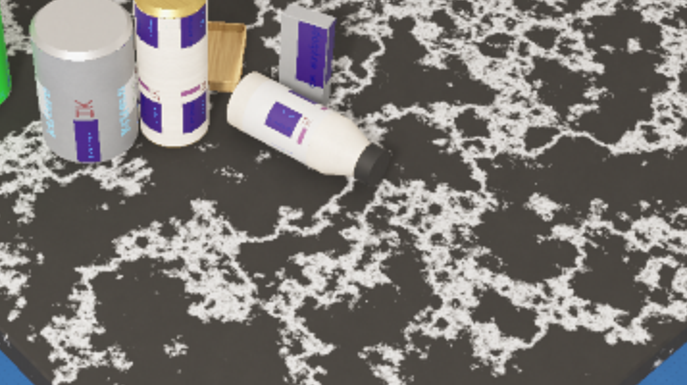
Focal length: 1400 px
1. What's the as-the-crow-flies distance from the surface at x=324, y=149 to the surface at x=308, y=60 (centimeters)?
~8.4cm
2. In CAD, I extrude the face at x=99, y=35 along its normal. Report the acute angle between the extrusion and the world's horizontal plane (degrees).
~90°
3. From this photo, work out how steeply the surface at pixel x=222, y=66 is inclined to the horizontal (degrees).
~0°
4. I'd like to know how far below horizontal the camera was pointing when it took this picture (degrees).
~46°
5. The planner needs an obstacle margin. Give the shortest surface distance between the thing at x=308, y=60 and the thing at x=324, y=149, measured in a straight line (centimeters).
~1.4cm
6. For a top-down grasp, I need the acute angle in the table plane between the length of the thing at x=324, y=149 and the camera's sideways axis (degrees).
~34°
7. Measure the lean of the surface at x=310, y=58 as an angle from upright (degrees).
~0°
